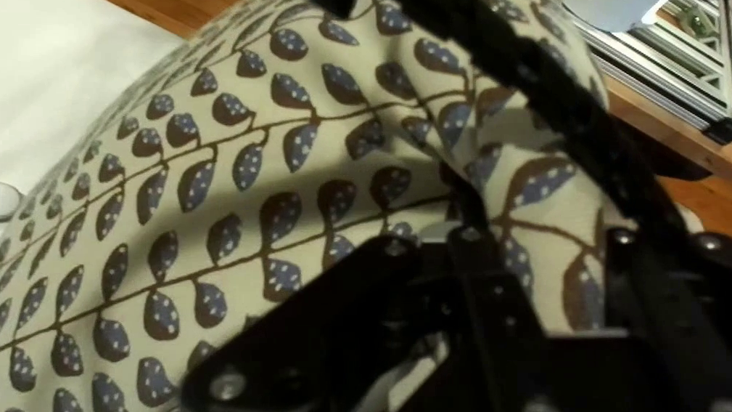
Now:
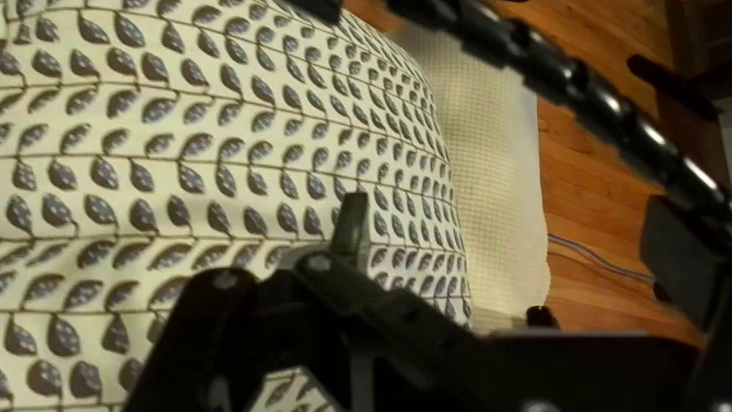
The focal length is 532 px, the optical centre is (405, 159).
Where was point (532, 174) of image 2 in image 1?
hidden
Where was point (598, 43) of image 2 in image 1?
out of view
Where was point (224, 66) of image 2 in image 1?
hidden
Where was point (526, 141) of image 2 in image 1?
hidden
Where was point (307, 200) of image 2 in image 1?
hidden
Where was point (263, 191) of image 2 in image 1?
hidden
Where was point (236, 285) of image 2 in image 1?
on the gripper
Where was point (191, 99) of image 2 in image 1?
hidden
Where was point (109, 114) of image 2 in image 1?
hidden
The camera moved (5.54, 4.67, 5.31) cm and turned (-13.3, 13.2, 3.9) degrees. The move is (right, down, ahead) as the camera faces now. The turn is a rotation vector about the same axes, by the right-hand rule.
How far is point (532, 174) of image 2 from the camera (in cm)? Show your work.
Same point in image 1: hidden, so can't triangulate
Estimated depth: about 68.0 cm
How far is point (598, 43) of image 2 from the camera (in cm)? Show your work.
Same point in image 1: out of view, so can't triangulate
Estimated depth: about 212.0 cm
